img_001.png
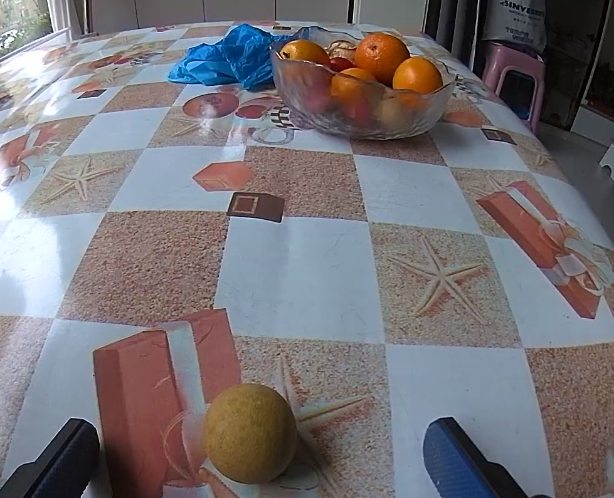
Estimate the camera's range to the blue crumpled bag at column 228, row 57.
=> Close to 288 mm.
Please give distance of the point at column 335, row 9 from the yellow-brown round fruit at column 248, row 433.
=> Just about 1645 mm.
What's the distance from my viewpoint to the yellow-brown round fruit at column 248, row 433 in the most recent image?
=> Roughly 85 mm from the viewpoint.
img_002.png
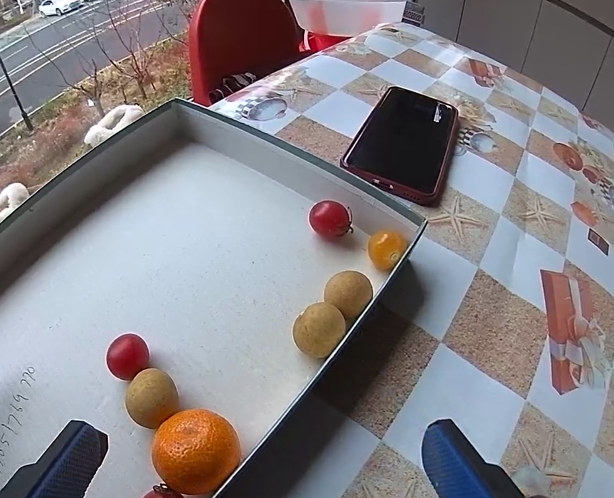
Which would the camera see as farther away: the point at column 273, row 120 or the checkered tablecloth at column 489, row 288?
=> I'd go with the point at column 273, row 120.
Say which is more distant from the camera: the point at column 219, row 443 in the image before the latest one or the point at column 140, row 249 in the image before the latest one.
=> That would be the point at column 140, row 249 in the image before the latest one.
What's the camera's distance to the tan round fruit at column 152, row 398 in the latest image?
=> I'd estimate 146 mm.
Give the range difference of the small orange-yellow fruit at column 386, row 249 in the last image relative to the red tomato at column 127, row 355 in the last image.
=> That's about 58 mm.
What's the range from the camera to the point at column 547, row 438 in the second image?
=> Depth: 168 mm.
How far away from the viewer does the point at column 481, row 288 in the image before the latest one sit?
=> That's 159 mm.
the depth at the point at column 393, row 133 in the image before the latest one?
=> I'd estimate 229 mm.
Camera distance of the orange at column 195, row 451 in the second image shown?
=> Around 127 mm.
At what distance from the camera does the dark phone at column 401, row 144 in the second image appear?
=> The camera is 306 mm from the dark phone at column 401, row 144 in the second image.
